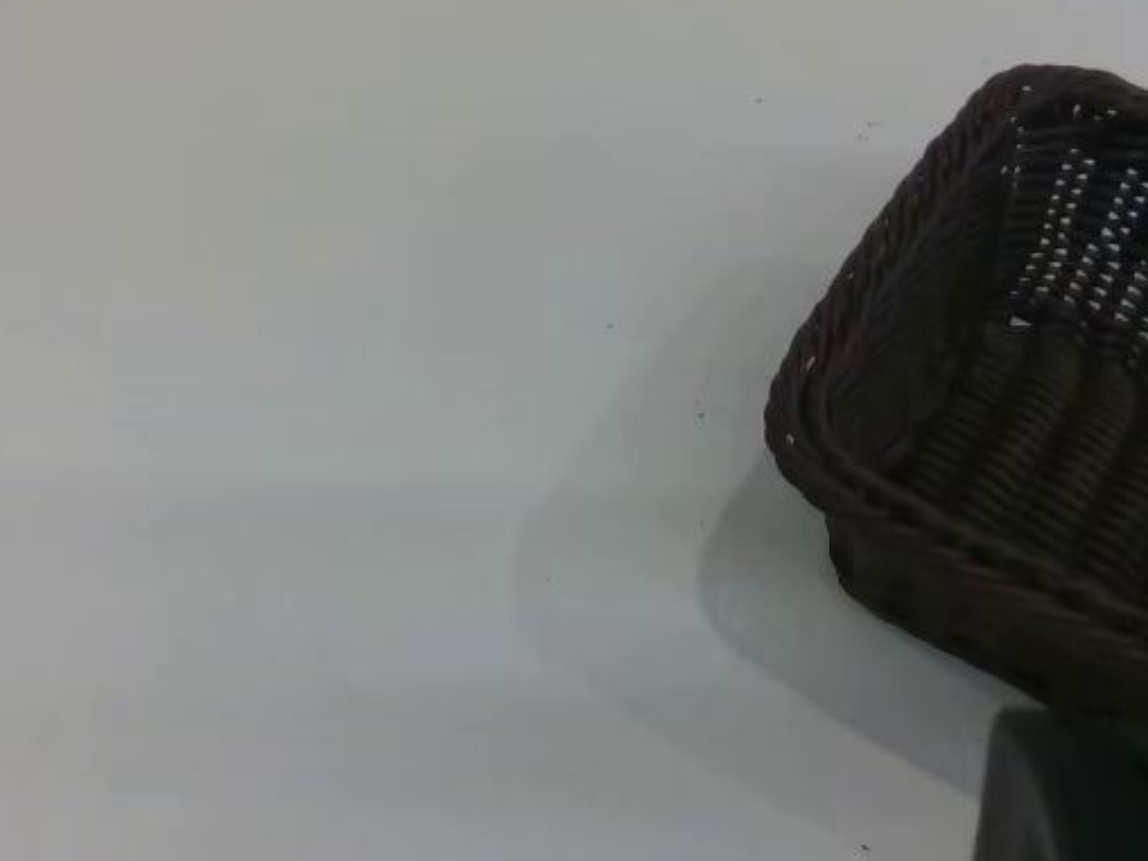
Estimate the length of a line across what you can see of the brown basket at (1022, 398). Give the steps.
Real span ≈ 21.2 cm
Edges: (1018, 68), (1018, 683)
Span in pixels = 683 - 68 = 615 px
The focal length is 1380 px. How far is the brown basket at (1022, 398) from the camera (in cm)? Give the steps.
Distance from the camera = focal length · real span / span in pixels = 1380 · 21.2 / 615 = 47.6 cm
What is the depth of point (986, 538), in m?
0.374
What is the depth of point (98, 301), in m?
0.529
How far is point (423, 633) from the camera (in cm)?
45.9
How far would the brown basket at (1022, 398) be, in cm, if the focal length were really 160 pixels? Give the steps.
Distance from the camera = focal length · real span / span in pixels = 160 · 21.2 / 615 = 5.5 cm
